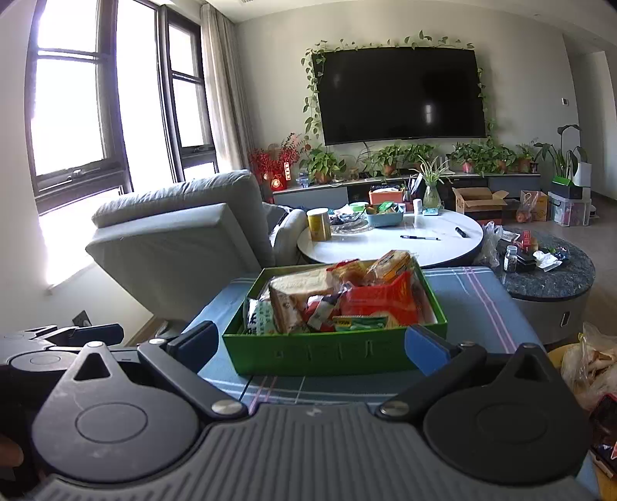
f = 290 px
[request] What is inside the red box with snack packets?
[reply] The box holding the packets is green, not red, and it contains assorted packaged snacks.
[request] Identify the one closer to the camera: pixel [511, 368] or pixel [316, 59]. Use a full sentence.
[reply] Between pixel [511, 368] and pixel [316, 59], the lens is nearest to pixel [511, 368].
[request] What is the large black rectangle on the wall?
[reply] A television
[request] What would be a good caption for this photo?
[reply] A robot's black gripper faces a box of packaged snacks on a blue-covered table in a living room.
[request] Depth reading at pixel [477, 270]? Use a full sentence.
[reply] Pixel [477, 270] lies at roughly 0.50 meters from the camera.
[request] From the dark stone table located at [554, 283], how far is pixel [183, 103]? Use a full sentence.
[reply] In the real scene, the dark stone table located at [554, 283] and pixel [183, 103] are separated by 2.53 meters, point to point.
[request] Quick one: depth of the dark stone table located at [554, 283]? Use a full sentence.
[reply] From where the picture was taken, the dark stone table located at [554, 283] is about 0.67 meters away.
